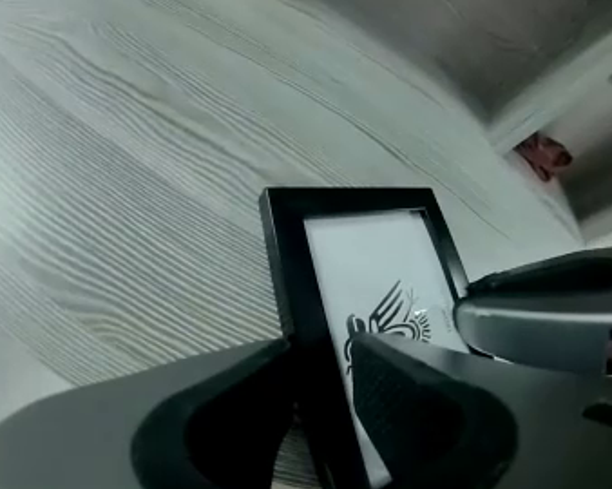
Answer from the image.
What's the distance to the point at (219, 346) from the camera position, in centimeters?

10.7 centimeters, roughly.

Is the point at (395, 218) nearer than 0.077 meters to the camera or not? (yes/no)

no

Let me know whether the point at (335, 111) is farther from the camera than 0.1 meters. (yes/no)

yes

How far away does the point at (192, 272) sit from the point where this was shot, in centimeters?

The depth is 11.1 centimeters.

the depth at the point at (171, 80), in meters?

Close to 0.133 meters.

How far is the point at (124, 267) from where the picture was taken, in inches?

Somewhere near 4.0 inches.

